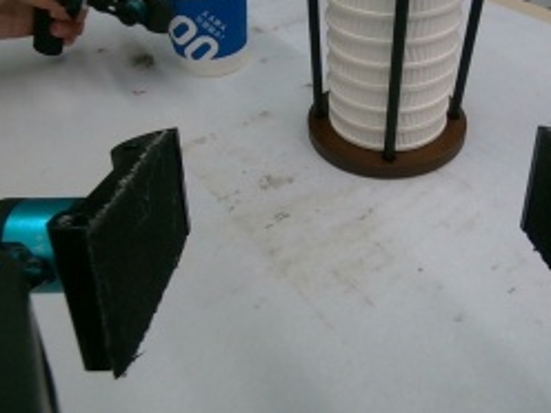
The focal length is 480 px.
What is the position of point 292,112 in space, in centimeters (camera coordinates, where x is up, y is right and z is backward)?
(7.0, 1.3, -35.4)

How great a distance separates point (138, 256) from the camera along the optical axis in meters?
0.087

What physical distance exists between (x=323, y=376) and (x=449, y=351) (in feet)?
0.185

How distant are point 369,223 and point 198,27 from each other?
0.207 meters

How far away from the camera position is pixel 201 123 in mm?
354

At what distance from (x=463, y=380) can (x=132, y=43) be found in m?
0.411

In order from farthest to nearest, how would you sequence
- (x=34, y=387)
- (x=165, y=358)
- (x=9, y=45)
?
(x=9, y=45) → (x=165, y=358) → (x=34, y=387)

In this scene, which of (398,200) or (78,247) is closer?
(78,247)

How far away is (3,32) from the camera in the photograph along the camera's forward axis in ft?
1.321

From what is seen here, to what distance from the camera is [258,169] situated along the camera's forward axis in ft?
1.015

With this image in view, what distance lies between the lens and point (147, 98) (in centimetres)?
38.5

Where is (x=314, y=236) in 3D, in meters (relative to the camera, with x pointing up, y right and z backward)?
(-0.016, 0.022, -0.264)

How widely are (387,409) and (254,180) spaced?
0.515ft

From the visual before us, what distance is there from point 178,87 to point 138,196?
1.068 ft

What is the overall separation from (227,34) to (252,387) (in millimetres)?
271

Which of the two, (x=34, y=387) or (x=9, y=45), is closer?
(x=34, y=387)

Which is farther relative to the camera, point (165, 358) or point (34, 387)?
point (165, 358)

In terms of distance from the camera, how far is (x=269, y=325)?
228 millimetres

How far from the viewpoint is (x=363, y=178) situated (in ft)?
0.965

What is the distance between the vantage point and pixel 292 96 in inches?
14.60

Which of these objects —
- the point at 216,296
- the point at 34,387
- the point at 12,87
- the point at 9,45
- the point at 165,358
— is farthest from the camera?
the point at 9,45

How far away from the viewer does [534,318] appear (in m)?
0.214

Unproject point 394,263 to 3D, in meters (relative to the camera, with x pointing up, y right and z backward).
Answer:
(-0.029, 0.061, -0.246)
